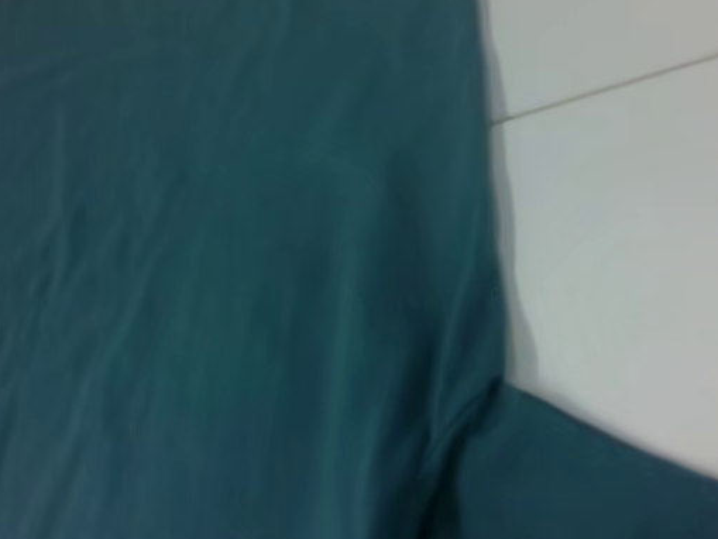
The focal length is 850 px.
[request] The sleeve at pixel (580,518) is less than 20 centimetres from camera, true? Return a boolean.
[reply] false
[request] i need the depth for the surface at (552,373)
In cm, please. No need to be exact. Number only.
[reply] 27
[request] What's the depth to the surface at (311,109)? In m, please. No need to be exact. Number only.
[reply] 0.41
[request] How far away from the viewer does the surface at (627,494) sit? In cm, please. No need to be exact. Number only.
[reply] 24
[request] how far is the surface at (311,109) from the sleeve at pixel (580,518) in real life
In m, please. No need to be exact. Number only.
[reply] 0.24
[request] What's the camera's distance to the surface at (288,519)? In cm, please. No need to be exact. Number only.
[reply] 28
